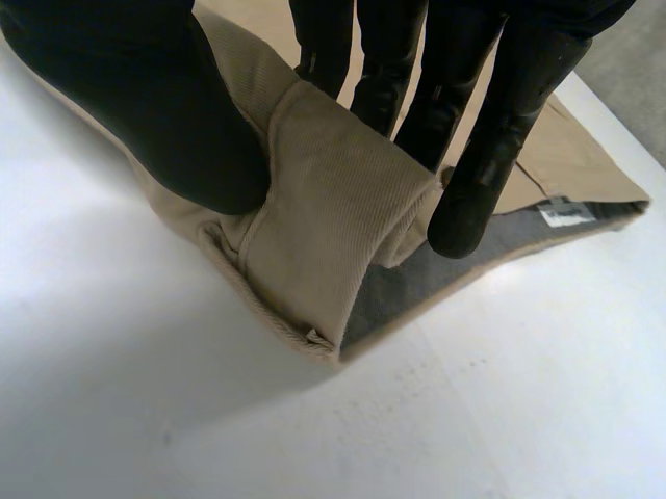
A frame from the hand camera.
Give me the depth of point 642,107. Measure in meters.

0.534 m

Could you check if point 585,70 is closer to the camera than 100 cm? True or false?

true

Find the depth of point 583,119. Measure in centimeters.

52.7 cm

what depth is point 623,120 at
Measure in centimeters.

55.1 cm

